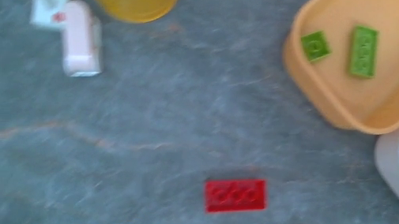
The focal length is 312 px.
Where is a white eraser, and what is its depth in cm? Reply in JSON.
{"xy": [80, 40], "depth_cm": 29.1}
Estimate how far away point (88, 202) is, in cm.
31.1
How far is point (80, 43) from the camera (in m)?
0.29
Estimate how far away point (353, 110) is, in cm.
38.9
